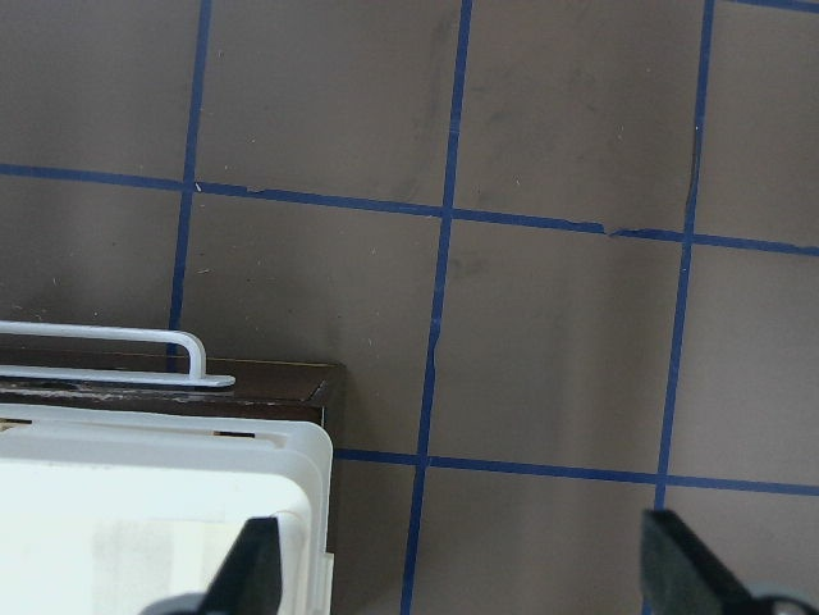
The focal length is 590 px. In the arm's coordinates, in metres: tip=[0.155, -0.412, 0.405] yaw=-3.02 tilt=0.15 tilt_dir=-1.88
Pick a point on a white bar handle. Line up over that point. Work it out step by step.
White bar handle: at (44, 329)
Where the gripper would land: (401, 386)
Offset right in the image ≈ -0.263 m
Offset up in the image ≈ 0.059 m
Image right, in the arm's axes = (cos(yaw), sin(yaw)) = (cos(-3.02), sin(-3.02)) = (-0.993, -0.121)
Image up, in the arm's axes = (-sin(yaw), cos(yaw)) = (0.121, -0.993)
Move = offset right × image right + offset up × image up = -0.263 × (-0.993, -0.121) + 0.059 × (0.121, -0.993) = (0.268, -0.027) m
Goal = tip + move = (0.155, -0.412) + (0.268, -0.027) = (0.423, -0.439) m
Length of the move = √(0.268² + (-0.027)²) = 0.269 m
Lined up before moving (within 0.02 m)? 0.269 ≥ 0.02, so no
